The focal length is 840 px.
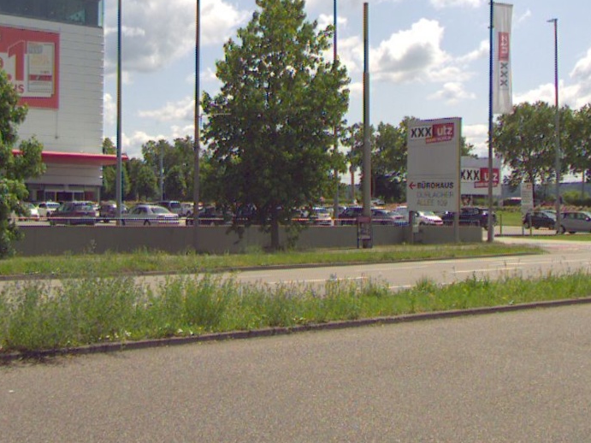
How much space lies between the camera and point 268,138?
3302 centimetres

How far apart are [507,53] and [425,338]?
116ft

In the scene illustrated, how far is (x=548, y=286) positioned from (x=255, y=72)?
21332 millimetres

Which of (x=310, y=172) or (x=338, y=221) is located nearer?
(x=310, y=172)

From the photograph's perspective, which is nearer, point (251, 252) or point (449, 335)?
point (449, 335)

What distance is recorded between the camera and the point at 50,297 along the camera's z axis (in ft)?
25.2

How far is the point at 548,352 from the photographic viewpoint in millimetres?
8300

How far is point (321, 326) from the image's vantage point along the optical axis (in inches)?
367

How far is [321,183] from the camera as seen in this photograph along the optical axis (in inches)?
1267

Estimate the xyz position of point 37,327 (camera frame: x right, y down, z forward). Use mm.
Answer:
(-2333, 922, 7398)

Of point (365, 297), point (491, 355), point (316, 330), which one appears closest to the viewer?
point (491, 355)

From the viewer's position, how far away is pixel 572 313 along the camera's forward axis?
10.9 metres

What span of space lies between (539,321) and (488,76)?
32677 millimetres

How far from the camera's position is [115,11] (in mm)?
36065

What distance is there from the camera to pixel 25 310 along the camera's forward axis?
291 inches

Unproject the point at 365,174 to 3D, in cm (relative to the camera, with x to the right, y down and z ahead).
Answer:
(276, -187, 3521)

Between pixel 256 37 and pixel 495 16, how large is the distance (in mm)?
13357

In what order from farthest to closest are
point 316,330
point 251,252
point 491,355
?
point 251,252 → point 316,330 → point 491,355

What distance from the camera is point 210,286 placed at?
357 inches

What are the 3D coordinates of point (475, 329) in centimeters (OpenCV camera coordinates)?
(189, 111, 943)

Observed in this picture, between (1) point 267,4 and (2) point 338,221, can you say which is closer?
(1) point 267,4

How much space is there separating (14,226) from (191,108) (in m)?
7.78

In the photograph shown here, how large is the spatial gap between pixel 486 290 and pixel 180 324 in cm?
524
